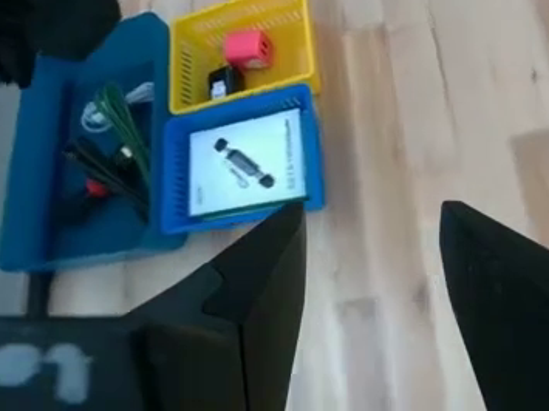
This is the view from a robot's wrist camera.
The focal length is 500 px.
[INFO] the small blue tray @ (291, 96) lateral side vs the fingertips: Left
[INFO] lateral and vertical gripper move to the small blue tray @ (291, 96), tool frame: Left 48mm, then down 66mm
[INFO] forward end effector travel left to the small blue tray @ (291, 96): 349mm
